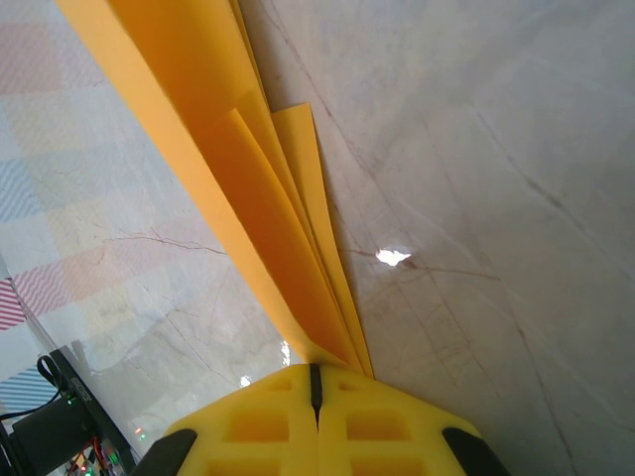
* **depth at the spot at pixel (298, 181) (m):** 0.072
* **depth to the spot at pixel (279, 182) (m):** 0.073
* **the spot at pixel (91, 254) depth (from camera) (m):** 0.205
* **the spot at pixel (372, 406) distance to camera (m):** 0.070
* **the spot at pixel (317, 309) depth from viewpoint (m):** 0.079
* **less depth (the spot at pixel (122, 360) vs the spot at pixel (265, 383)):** spot at pixel (265, 383)
